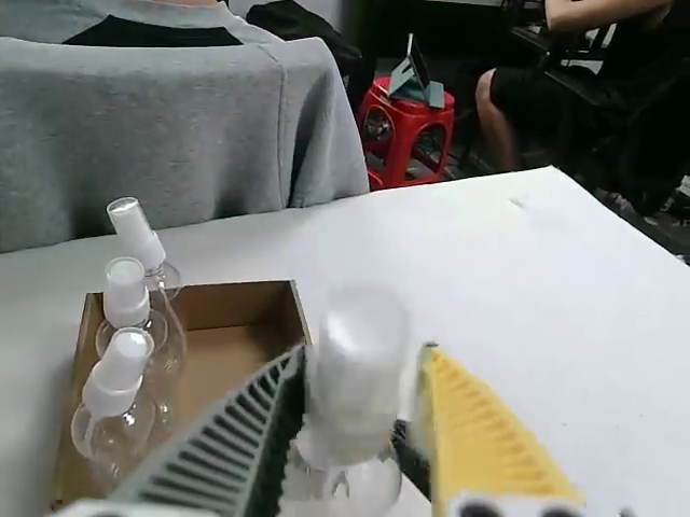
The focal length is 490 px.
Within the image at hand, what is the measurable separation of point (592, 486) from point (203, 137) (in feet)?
1.400

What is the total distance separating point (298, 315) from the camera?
378 mm

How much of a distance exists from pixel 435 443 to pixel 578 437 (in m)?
0.353

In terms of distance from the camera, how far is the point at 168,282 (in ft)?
1.053

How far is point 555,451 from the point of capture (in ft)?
1.224

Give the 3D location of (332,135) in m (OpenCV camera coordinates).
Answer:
(-0.014, -0.137, 0.532)

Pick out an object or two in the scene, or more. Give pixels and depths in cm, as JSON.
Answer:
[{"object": "cardboard box", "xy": [232, 324], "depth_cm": 41.1}, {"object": "grey padded barrier", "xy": [161, 128], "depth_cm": 42.3}]

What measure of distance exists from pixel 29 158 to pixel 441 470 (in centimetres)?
42.9

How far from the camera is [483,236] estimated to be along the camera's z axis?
58.1 centimetres

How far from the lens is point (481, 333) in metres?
0.458

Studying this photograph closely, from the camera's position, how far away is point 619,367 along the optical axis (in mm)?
452

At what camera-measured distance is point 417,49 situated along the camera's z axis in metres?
1.770

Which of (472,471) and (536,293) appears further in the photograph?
(536,293)

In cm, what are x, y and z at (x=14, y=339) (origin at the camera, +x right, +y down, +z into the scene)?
(-25.3, 6.0, 37.4)

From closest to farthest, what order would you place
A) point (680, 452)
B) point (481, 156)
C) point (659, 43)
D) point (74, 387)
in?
point (74, 387)
point (680, 452)
point (659, 43)
point (481, 156)

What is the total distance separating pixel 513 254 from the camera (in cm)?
56.4

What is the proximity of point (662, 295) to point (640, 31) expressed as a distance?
4.587 ft

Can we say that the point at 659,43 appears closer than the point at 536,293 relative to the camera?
No
